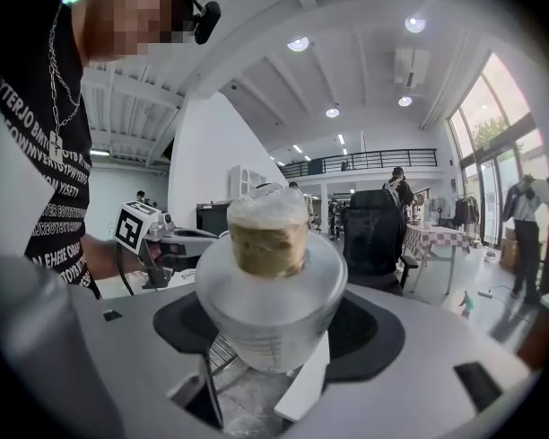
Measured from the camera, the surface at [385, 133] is 4.3 metres away.
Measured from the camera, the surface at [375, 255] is 1.0 metres away.
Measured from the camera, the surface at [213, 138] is 2.2 metres away.
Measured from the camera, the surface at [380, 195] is 1.0 metres away.
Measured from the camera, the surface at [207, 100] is 1.2 metres away.
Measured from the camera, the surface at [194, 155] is 1.2 metres away.
